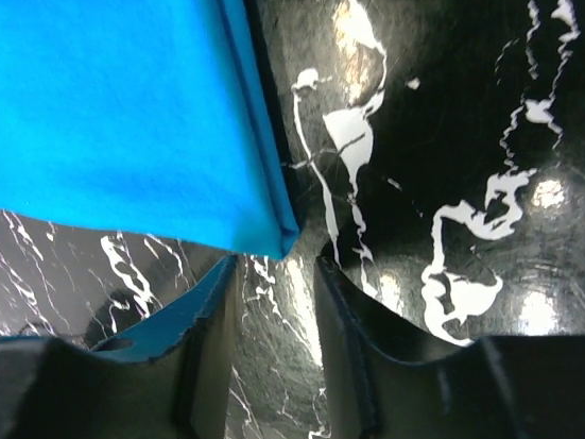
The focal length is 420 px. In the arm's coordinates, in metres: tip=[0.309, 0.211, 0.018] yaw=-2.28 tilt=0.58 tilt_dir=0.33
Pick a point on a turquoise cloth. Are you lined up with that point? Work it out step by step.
Turquoise cloth: pixel (100, 97)
Spot straight below the gripper: (278, 263)
Error right in the image: about -0.060 m
Error up in the image: about 0.056 m
Image right, in the arm's axes = (cos(yaw), sin(yaw)) = (cos(-2.28), sin(-2.28)) = (-0.651, -0.759)
Image up, in the arm's axes = (-sin(yaw), cos(yaw)) = (0.759, -0.651)
Move = error right * image right + error up * image up = -0.060 * (-0.651, -0.759) + 0.056 * (0.759, -0.651) = (0.082, 0.009) m
Goal = tip + move = (0.309, 0.211) + (0.082, 0.009) = (0.391, 0.220) m
Distance to move = sqrt(0.082^2 + 0.009^2) = 0.082 m
Lined up (within 0.02 m)? 0.082 >= 0.02, so no
